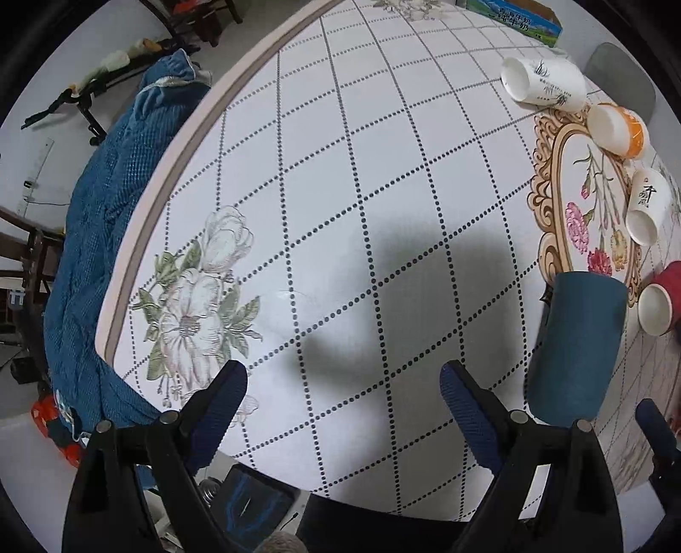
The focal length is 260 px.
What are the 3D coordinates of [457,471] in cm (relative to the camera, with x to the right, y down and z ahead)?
(9.5, 15.0, 16.0)

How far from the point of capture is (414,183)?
7.12 inches

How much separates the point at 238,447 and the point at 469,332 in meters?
0.20

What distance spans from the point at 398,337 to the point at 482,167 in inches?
6.14

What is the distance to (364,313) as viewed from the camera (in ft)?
0.58

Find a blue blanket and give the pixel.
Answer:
(107,255)

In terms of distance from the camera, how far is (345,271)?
179 millimetres

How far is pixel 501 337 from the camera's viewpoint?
16.8 centimetres

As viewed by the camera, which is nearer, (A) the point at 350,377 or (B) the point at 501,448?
(B) the point at 501,448

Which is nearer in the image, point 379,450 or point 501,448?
point 501,448

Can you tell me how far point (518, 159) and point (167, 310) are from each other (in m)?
0.34

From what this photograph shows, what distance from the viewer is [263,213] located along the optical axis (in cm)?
18.7

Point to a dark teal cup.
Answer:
(575, 345)

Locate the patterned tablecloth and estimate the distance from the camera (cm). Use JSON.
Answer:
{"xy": [341, 170], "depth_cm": 18.5}

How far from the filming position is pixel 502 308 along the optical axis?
0.17 meters

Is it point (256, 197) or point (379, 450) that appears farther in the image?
point (256, 197)

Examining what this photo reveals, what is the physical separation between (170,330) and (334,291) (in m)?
0.15

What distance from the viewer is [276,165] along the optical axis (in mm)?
190

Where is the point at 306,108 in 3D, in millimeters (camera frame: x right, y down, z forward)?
(-32, -163, 193)

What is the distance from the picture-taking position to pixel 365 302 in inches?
6.96
